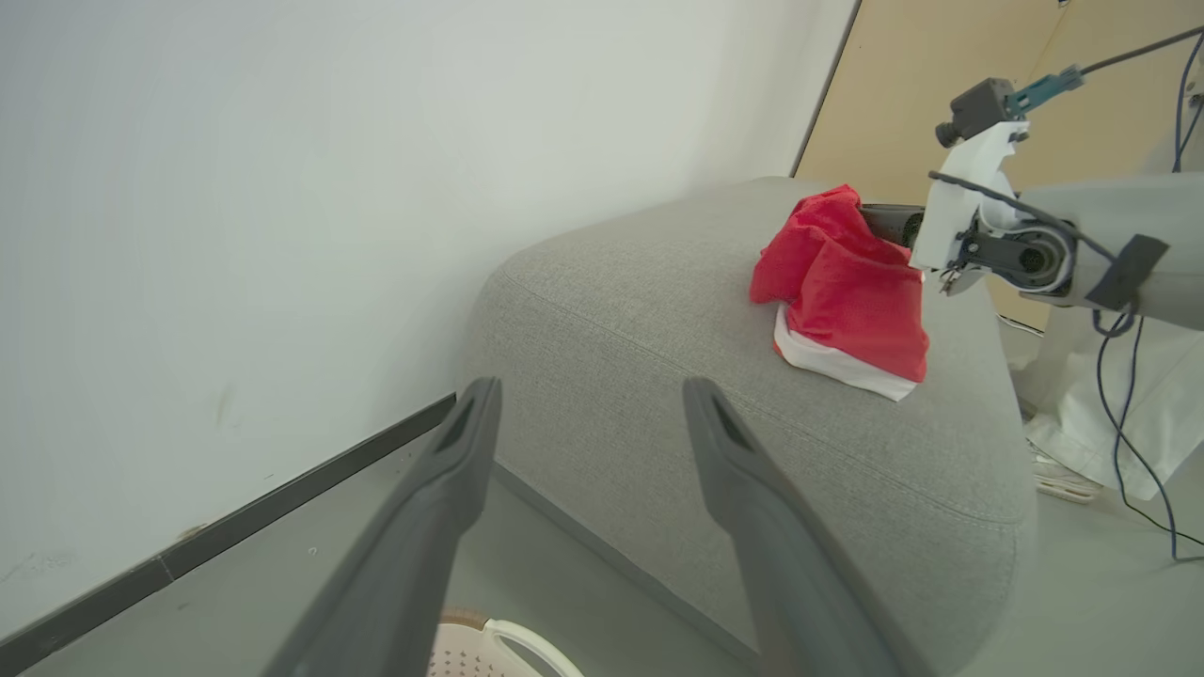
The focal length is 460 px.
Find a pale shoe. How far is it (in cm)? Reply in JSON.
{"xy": [1063, 480], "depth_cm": 78.2}
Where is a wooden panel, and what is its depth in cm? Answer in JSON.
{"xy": [921, 85], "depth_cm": 118.5}
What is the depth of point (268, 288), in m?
0.409
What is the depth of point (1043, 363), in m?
0.864
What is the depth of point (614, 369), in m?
0.395
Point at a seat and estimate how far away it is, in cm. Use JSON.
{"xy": [658, 357], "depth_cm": 38.2}
